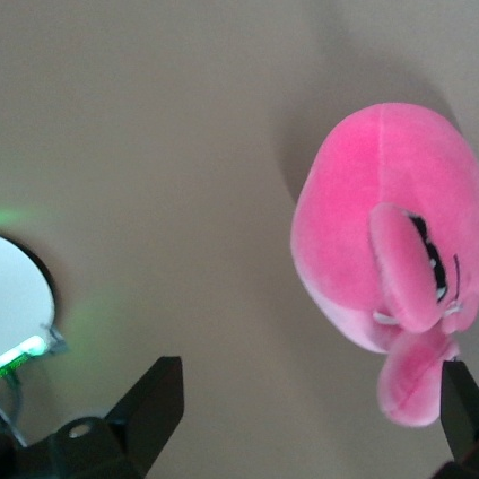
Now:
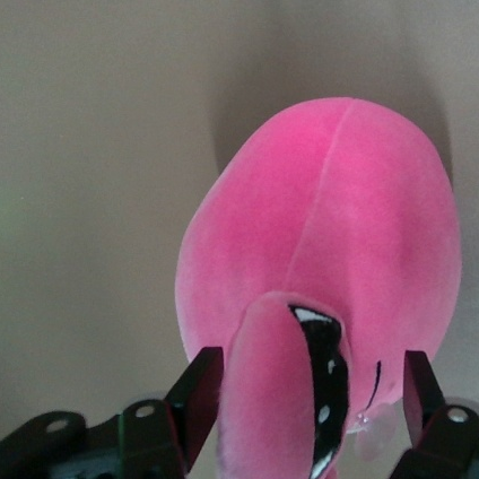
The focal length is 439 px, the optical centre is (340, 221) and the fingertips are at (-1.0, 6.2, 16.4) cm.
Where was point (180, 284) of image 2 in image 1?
[303, 252]
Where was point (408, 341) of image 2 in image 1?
[470, 240]
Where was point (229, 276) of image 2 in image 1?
[342, 224]
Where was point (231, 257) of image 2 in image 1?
[339, 213]
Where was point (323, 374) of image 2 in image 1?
[425, 241]
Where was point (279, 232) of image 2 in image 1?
[365, 188]
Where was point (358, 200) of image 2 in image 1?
[409, 155]
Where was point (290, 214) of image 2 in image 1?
[368, 175]
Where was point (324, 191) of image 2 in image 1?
[386, 156]
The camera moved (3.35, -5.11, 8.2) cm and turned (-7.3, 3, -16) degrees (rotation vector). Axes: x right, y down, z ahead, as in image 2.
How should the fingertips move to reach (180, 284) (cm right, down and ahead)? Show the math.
In image 1: (303, 252)
Lens distortion: small
Without the rotation = (303, 252) rotated by (7.3, -3, 16) degrees = (281, 182)
Shift in y = 182 - 284 = -102 px
Pixels from centre = 182 - 221 = -39 px
Depth = (focal length × move down - pixels from centre × move ahead) / shift = (439 × (-5.11) - (-39) × 8.2) / (-102) = (-2243.29 - (-319.8)) / (-102) = -1923.49 / (-102) = 18.9 cm
Right of the camera = (x - centre x) × depth / focal length = (180 - 340) × 18.9 / 439 = -6.9 cm
Down from the camera = (y - centre y) × depth / focal length = (284 - 221) × 18.9 / 439 = 2.7 cm
From the fingertips = (right, down, depth) - fingertips = (-6.9, 2.7, 18.9) - (-1.0, 6.2, 16.4) = (-5.9, -3.5, 2.5) cm
Between the fingers? no
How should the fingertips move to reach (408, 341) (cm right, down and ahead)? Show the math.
In image 1: (470, 240)
Lens distortion: small
Without the rotation = (470, 240) rotated by (7.3, -3, 16) degrees = (443, 216)
Shift in y = 216 - 341 = -125 px
Pixels from centre = 216 - 221 = -5 px
Depth = (focal length × move down - pixels from centre × move ahead) / shift = (439 × (-5.11) - (-5) × 8.2) / (-125) = (-2243.29 - (-41)) / (-125) = -2202.29 / (-125) = 17.6 cm
Right of the camera = (x - centre x) × depth / focal length = (408 - 340) × 17.6 / 439 = 2.7 cm
Down from the camera = (y - centre y) × depth / focal length = (341 - 221) × 17.6 / 439 = 4.8 cm
From the fingertips = (right, down, depth) - fingertips = (2.7, 4.8, 17.6) - (-1.0, 6.2, 16.4) = (3.7, -1.4, 1.2) cm
Between the fingers? maybe
